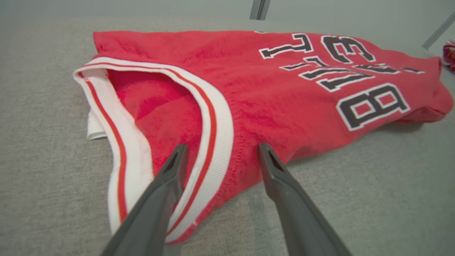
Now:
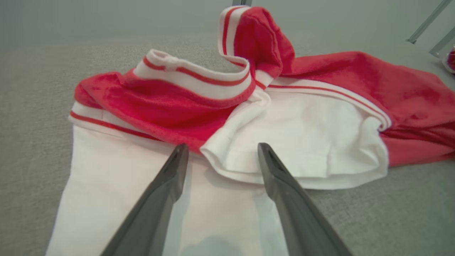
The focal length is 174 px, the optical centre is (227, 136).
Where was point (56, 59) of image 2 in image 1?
[123, 22]
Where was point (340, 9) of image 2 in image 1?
[351, 16]
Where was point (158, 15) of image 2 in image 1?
[190, 9]
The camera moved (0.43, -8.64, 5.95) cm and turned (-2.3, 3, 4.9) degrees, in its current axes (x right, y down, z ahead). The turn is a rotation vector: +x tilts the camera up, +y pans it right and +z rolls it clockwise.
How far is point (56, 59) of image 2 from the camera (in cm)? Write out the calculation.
Same point in image 1: (123, 22)
Lens distortion: too large to triangulate
Depth ≈ 18.7 cm
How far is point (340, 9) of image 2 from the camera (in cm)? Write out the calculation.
Same point in image 1: (351, 16)
Lens distortion: too large to triangulate
Depth ≈ 62.7 cm
